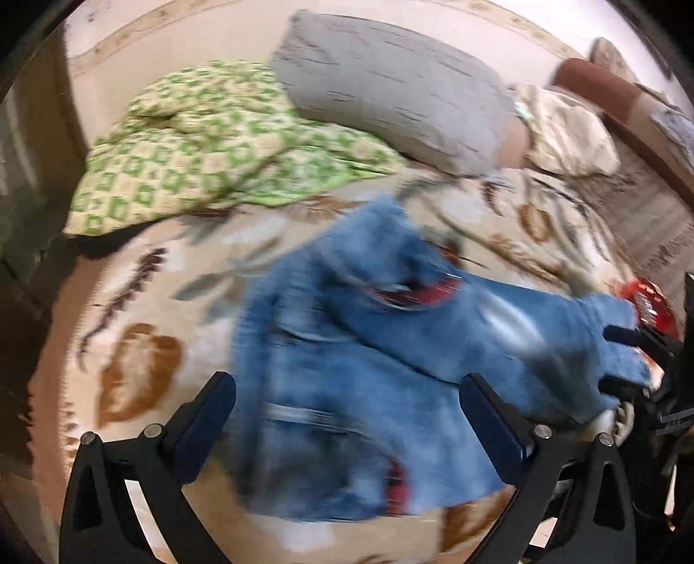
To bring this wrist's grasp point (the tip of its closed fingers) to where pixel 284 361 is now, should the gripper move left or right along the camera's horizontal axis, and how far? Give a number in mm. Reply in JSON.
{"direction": "left", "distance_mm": 51}

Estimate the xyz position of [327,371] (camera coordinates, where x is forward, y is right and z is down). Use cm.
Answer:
(21.4, -1.5, 6.0)

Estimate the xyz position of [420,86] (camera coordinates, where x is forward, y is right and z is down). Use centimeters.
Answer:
(39.8, 15.1, -42.9)

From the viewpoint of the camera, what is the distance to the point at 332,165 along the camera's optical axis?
0.448 metres

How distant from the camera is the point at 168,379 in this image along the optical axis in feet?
0.724

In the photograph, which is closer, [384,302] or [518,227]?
[384,302]

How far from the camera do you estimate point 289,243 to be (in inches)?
13.85

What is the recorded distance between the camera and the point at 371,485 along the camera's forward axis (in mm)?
157

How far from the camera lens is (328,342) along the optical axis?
0.779 feet

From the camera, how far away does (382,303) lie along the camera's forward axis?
0.754ft

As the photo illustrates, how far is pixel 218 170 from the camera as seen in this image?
1.151ft

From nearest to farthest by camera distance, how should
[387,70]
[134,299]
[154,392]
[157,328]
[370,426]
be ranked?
[370,426]
[154,392]
[157,328]
[134,299]
[387,70]

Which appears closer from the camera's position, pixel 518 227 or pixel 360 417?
pixel 360 417

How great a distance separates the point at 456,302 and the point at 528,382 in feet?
0.392

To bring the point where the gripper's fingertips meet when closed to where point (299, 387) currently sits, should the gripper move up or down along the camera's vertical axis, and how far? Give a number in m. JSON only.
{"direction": "down", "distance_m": 0.035}

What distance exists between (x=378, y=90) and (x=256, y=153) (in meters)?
0.269

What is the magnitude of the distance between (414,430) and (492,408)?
0.130m

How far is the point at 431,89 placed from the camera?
0.400 meters

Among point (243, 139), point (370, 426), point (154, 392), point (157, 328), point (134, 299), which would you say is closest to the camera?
point (370, 426)

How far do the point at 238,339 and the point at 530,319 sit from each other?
0.311 meters

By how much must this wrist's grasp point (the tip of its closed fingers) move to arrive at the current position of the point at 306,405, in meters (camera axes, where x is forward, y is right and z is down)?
(0.062, -0.029, 0.047)

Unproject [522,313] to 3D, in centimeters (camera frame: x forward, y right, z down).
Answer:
(25.1, 19.9, 1.7)

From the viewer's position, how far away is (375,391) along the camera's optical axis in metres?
0.209

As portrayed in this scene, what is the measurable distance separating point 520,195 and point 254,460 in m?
0.676

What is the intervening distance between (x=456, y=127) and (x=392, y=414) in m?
0.519

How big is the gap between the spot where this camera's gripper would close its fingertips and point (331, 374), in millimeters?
88

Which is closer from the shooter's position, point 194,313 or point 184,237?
point 194,313
